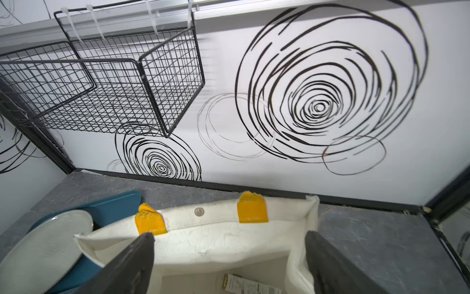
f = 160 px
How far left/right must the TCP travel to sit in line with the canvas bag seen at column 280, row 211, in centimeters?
right by 6.3
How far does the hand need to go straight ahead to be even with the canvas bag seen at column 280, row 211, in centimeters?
9.1
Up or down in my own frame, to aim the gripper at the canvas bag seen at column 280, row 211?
down
